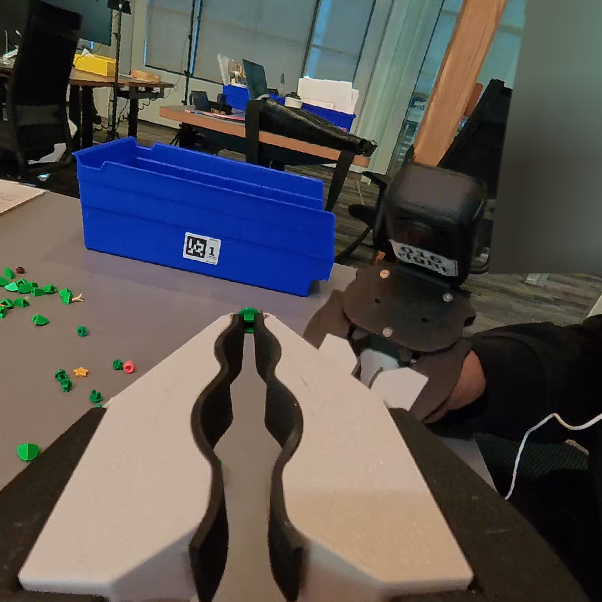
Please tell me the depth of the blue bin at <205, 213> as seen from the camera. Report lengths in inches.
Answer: 20.3 inches
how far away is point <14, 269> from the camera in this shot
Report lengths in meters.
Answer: 0.441 meters
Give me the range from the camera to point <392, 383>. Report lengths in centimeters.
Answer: 26.4 centimeters
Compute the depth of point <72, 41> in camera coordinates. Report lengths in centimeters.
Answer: 216.2 centimeters
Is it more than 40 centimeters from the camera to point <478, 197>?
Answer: no
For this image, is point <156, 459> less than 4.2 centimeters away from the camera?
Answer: no
